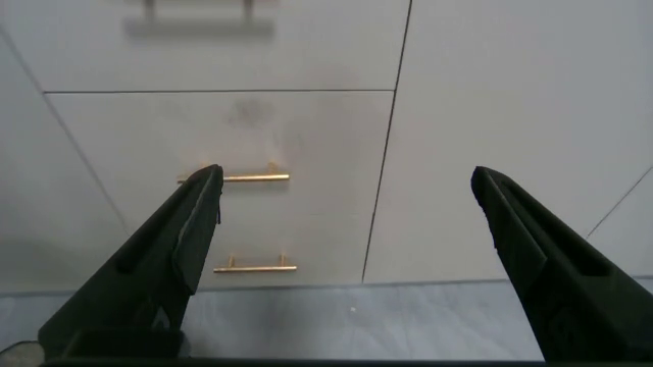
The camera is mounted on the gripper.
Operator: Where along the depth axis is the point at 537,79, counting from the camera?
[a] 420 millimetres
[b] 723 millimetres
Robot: [a]
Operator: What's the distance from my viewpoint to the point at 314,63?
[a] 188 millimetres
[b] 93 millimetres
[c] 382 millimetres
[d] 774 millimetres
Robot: [c]
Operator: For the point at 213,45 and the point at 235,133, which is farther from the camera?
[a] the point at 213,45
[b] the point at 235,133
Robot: [b]
